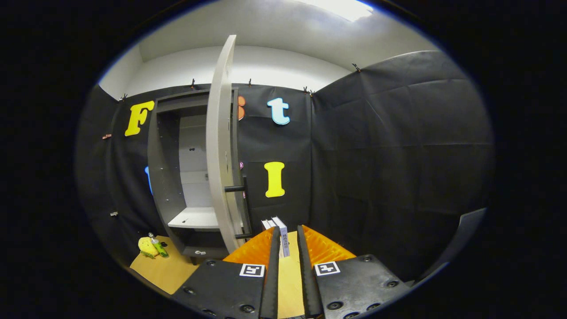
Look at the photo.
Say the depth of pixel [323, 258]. Roughly 78 millimetres from the viewpoint.
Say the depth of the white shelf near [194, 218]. Roughly 518 millimetres from the viewpoint.
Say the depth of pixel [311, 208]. Roughly 1206 millimetres from the viewpoint.
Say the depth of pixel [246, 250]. Roughly 91 millimetres from the viewpoint.
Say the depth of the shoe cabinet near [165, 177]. Roughly 473 millimetres from the viewpoint.
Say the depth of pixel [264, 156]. Roughly 1064 millimetres from the viewpoint.
